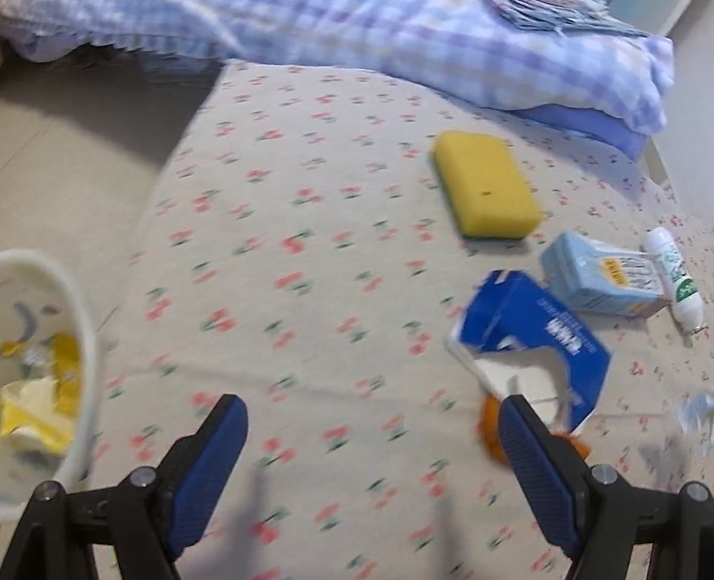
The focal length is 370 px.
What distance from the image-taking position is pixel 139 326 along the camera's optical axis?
0.597 feet

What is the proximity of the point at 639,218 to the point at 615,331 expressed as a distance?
0.633 ft

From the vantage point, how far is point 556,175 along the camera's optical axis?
12.40 inches

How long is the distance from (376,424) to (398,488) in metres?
0.035

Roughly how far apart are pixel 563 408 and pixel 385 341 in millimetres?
123

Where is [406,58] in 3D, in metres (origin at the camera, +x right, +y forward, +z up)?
(0.048, 0.323, 0.238)

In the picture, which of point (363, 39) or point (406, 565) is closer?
point (406, 565)

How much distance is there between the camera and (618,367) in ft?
0.733

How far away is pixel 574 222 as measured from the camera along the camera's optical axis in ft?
0.943

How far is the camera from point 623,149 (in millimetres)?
342

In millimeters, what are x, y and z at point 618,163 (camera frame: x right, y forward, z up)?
(308, 341, 155)

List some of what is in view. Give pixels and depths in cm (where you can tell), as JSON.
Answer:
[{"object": "white trash bucket", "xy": [80, 310], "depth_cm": 18.0}, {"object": "orange scrap", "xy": [492, 434]}, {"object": "light blue carton", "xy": [598, 273], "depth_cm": 21.6}, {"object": "yellow sponge", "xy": [486, 183], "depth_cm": 23.3}, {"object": "checked quilt", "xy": [326, 3], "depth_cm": 33.6}, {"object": "torn blue box", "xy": [532, 341], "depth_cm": 19.7}]

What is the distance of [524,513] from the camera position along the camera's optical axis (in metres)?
0.164

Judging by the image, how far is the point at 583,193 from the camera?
0.312m

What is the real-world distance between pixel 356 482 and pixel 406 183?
20.0 centimetres

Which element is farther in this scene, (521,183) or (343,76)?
(343,76)

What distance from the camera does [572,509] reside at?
0.190 feet

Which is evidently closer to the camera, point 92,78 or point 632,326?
point 632,326
